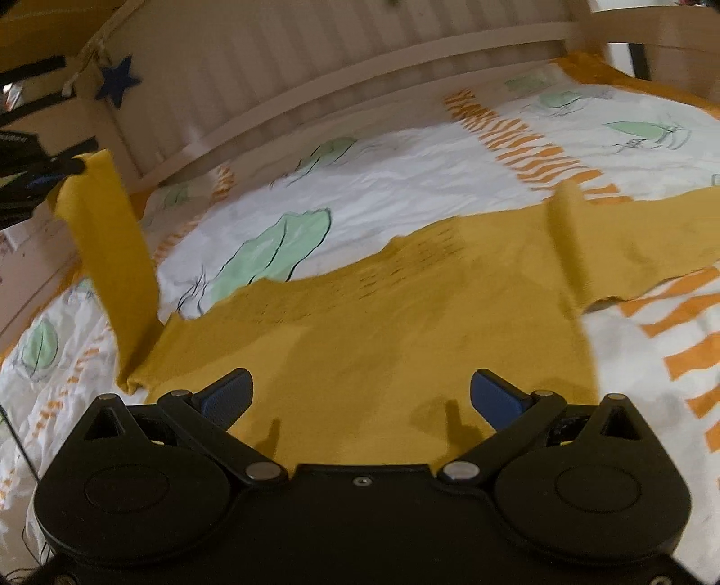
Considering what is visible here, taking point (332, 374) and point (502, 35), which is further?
point (502, 35)

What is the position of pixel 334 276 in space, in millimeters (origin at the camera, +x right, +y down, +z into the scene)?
(-30, -18, 327)

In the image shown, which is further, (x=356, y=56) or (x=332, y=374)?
(x=356, y=56)

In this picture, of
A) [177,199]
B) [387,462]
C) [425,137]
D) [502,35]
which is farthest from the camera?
[177,199]

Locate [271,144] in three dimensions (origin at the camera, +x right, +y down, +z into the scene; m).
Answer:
(-0.310, -0.502, 1.011)

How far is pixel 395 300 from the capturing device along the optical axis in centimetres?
25.8

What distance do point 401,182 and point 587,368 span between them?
38.8cm

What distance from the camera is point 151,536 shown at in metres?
0.03

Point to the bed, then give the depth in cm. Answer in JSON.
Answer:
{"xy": [405, 180], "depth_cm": 46.8}

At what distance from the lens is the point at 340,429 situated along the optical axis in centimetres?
18.5

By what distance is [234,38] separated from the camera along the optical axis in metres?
0.84

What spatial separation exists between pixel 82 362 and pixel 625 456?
2.362 ft

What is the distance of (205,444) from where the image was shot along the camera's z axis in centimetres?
6.3

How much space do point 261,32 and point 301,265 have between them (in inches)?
39.17

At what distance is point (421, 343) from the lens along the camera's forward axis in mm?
215

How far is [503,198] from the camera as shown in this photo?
1.069 ft

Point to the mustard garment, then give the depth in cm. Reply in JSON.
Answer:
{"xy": [383, 333], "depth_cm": 23.6}

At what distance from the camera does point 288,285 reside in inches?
13.87

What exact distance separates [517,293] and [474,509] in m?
0.19
